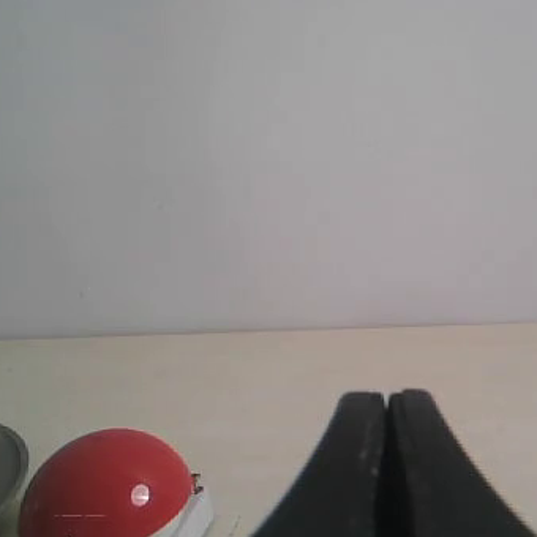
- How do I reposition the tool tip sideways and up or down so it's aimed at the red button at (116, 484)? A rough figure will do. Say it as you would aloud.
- Left: thirteen centimetres, then down: nineteen centimetres.
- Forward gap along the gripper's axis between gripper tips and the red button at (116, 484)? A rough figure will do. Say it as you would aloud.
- Twenty-three centimetres.
